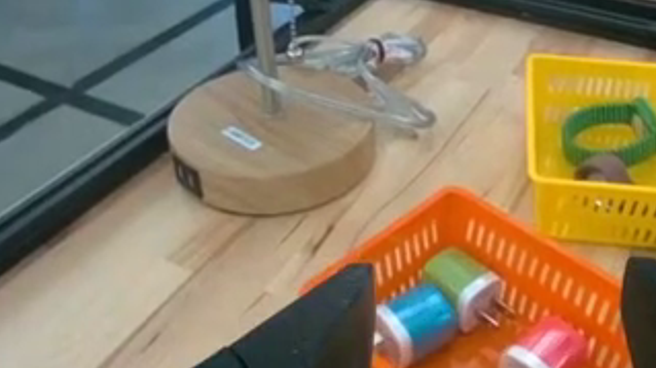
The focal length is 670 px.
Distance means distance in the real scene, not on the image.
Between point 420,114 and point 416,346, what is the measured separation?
22.5 cm

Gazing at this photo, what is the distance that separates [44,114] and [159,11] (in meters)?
0.764

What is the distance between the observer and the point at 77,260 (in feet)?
1.389

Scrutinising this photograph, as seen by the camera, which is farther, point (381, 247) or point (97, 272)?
point (97, 272)

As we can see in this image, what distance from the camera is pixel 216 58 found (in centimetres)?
245.9

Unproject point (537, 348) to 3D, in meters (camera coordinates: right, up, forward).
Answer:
(0.100, -0.078, 0.306)

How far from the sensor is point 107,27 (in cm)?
271.3

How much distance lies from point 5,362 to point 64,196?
11.3cm

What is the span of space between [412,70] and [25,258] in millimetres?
325

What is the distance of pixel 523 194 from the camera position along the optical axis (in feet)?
1.451

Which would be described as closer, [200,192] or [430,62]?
[200,192]

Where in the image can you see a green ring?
(611,130)

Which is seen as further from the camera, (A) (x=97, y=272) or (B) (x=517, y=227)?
(A) (x=97, y=272)

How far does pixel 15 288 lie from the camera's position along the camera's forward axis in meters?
0.409

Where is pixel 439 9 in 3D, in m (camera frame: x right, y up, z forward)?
(0.116, 0.181, 0.678)

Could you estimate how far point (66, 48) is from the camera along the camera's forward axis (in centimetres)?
258.6

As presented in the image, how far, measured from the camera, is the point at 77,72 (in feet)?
8.011

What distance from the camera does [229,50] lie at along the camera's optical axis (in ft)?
8.248
